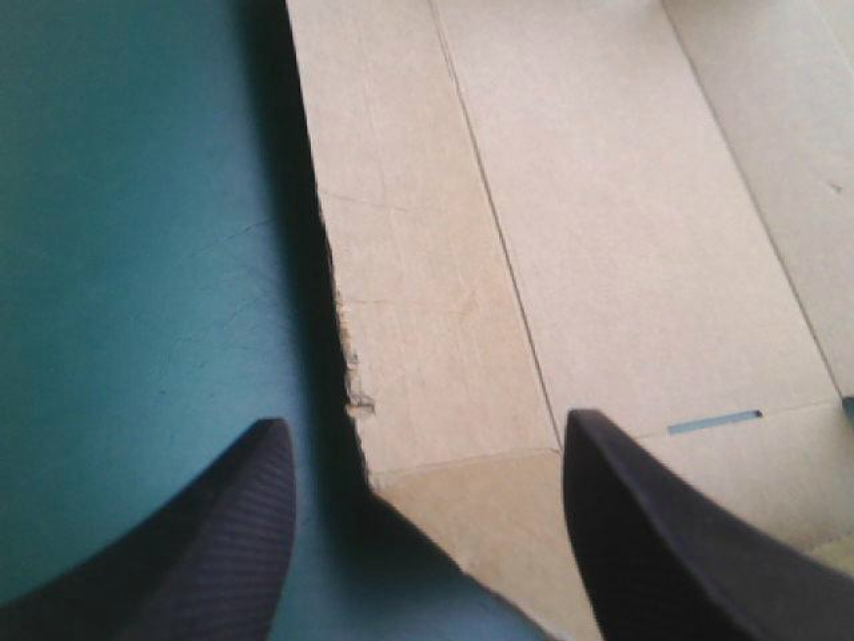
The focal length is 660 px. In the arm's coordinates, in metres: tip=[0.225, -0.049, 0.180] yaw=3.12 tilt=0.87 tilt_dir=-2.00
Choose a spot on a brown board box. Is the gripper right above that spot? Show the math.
Brown board box: pixel (589, 199)
Spot straight below the gripper: (276, 518)
Offset right in the picture ~ 0.150 m
Offset up in the picture ~ 0.155 m
Picture right, in the arm's axes = (cos(yaw), sin(yaw)) = (cos(3.12), sin(3.12)) = (-1.000, 0.022)
Picture up, in the arm's axes = (-sin(yaw), cos(yaw)) = (-0.022, -1.000)
Move = offset right * picture right + offset up * picture up = 0.150 * (-1.000, 0.022) + 0.155 * (-0.022, -1.000) = (-0.153, -0.152) m
New position = tip + move = (0.225, -0.049) + (-0.153, -0.152) = (0.072, -0.201) m
Length of the move = sqrt((-0.153)**2 + (-0.152)**2) = 0.216 m
Lined up (within 0.02 m)? 0.216 >= 0.02, so no
